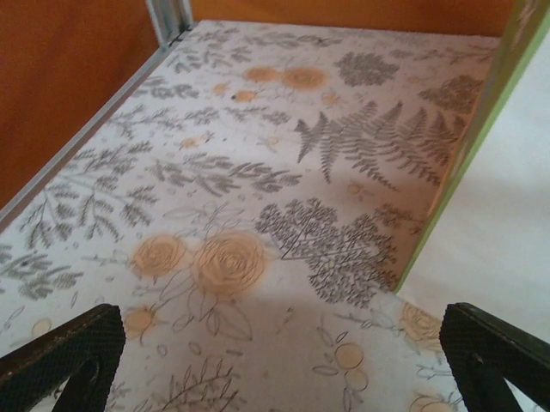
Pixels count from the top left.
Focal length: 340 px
Guess how far the surface at (479, 275) is from the lens. Roughly is fine. Answer: 12 cm
How much distance separates the camera from the surface at (117, 272)? Roughly is fine. Answer: 18 cm
From this vantage point, how far off is the surface at (321, 233)? Roughly is fine. Answer: 19 cm
camera distance: the surface at (73, 165) less than the surface at (510, 136)? Answer: Nope
